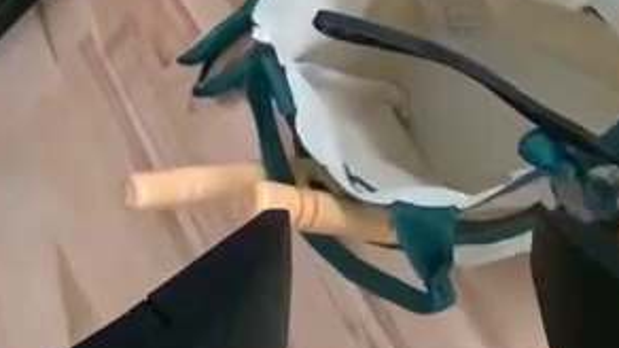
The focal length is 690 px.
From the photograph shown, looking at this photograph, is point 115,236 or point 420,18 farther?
point 115,236

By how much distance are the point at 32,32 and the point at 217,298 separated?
0.646 metres

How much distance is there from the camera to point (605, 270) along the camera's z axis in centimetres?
8.1

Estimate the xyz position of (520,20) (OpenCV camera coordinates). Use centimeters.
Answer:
(9.6, -7.0, 30.2)

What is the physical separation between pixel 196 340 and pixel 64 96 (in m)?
0.581

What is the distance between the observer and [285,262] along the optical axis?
0.097 meters

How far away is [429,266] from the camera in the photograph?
255mm

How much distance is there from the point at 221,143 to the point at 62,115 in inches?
6.97

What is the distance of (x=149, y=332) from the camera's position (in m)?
0.069

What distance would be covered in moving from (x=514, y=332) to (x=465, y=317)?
0.028m

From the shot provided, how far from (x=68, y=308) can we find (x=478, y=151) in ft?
1.088

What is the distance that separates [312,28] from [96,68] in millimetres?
318

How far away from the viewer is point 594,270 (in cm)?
8.2

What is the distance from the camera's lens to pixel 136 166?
54.1 centimetres

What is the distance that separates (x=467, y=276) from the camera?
0.390 meters

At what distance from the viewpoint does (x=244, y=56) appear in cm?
50.9

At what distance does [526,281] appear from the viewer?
0.373 m

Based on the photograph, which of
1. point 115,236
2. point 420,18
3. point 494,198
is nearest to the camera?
point 494,198

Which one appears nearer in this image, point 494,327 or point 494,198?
point 494,198

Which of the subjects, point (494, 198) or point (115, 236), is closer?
point (494, 198)

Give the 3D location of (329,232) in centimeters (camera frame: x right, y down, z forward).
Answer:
(0.9, 2.3, 27.9)

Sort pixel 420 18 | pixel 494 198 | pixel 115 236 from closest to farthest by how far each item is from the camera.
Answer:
pixel 494 198 < pixel 420 18 < pixel 115 236

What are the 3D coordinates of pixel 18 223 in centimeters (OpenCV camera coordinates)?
(-24.0, 4.0, 59.3)
